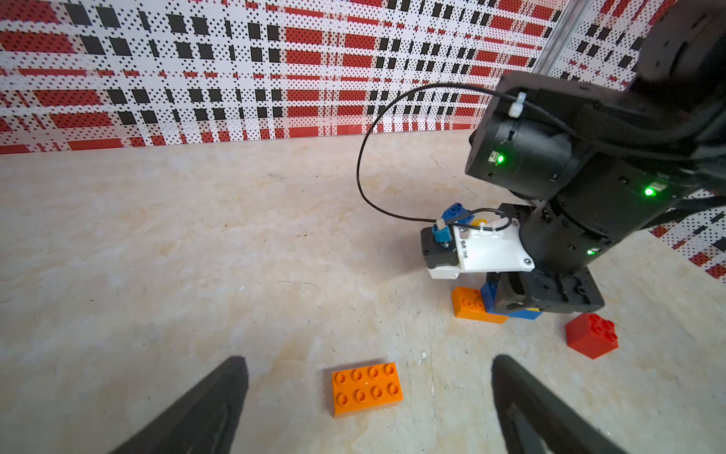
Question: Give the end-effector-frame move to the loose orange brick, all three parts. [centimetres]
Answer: right: 0.0 cm, down: 14.4 cm, forward: 8.2 cm

